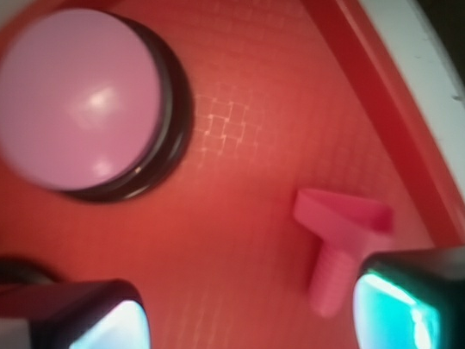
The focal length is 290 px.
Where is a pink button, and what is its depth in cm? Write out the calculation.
Position in the image: (76, 96)
Edge pixels: (76, 9), (76, 189)
Apparent size = 189 − 9 = 180 px
Physical size ≈ 6.8 cm
Depth = focal length × physical size ÷ apparent size = 290 × 6.8 ÷ 180 = 11.0 cm
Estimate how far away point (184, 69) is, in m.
0.13
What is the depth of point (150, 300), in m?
0.14
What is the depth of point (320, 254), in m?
0.13
